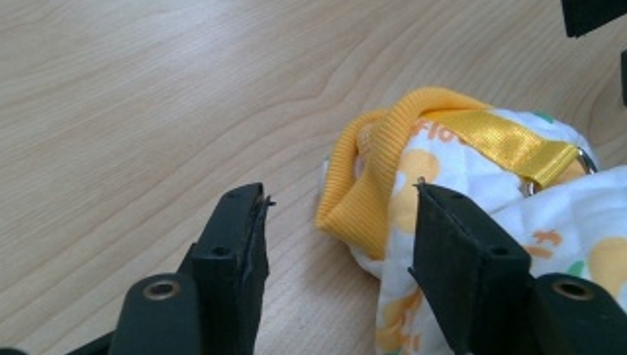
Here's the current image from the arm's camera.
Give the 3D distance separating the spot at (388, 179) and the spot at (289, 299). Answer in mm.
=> Around 61 mm
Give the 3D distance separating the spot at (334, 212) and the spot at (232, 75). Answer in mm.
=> Around 113 mm
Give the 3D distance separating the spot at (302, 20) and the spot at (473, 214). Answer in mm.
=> Around 204 mm
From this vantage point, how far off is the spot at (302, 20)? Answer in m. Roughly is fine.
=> Around 0.26 m
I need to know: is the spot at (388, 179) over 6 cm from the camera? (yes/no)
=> Yes
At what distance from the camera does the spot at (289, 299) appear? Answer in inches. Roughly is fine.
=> Around 6 in
